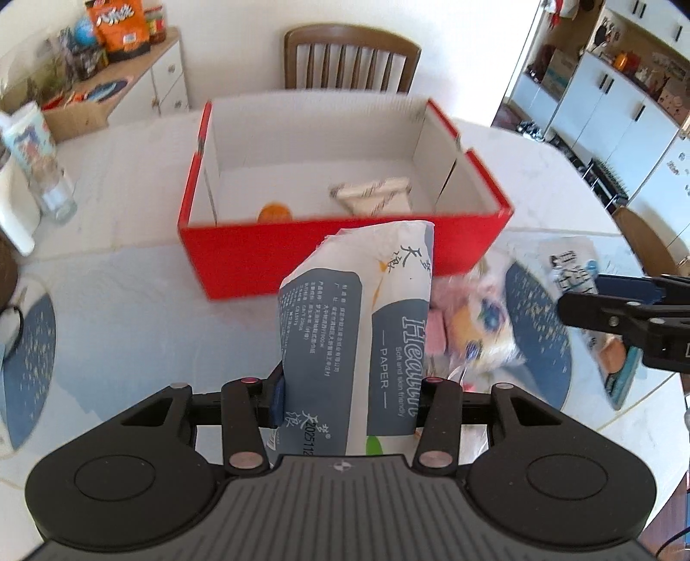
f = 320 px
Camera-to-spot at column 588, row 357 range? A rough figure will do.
approx. 34 centimetres
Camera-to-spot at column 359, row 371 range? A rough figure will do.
approx. 10 centimetres
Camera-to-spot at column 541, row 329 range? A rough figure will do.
approx. 35 centimetres
